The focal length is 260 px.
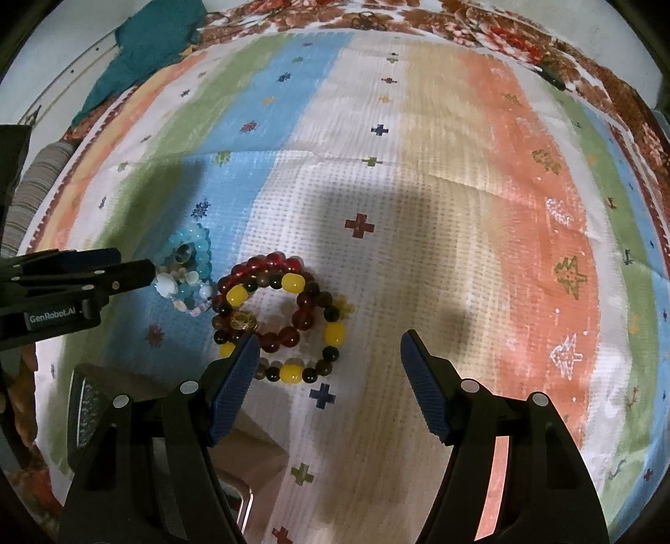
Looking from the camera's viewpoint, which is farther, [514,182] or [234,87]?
[234,87]

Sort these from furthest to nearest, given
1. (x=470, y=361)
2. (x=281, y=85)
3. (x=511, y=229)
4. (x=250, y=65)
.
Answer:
(x=250, y=65), (x=281, y=85), (x=511, y=229), (x=470, y=361)

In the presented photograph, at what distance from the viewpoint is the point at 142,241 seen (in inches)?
7.79

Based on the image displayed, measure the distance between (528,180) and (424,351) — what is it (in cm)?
21.1

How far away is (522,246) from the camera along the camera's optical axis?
162 mm

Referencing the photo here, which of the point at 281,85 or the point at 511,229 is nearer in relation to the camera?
the point at 511,229

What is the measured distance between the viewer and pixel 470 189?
18.1 cm

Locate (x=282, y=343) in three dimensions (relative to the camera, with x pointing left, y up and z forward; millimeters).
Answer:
(33, -44, 154)

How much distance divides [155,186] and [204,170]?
6.8 centimetres

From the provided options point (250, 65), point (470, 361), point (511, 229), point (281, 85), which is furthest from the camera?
point (250, 65)

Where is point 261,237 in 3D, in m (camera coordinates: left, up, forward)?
(0.053, 0.027, 0.183)

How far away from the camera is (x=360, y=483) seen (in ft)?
0.387

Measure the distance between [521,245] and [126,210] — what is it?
1.276ft

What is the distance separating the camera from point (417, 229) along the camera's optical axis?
17.2 centimetres

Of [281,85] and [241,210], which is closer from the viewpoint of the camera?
[241,210]

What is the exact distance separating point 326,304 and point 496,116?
0.294 meters

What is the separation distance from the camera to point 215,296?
0.172 meters

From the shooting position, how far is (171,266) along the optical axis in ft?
0.609

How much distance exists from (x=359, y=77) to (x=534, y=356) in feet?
1.146

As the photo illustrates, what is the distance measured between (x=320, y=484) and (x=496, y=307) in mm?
164

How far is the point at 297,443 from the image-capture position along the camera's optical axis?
0.437 ft

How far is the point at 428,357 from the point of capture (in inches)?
3.59

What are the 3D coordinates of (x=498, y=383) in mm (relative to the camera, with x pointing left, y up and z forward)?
(-108, -73, 134)
